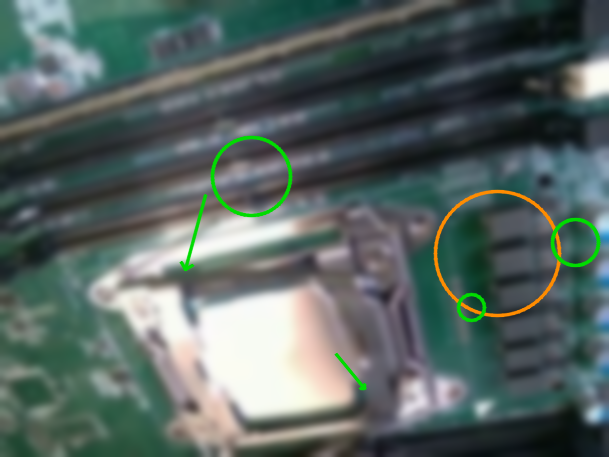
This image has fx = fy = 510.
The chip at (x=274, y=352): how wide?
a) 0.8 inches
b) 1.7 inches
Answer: b)
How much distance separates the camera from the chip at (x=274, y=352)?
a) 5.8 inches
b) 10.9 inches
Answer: a)
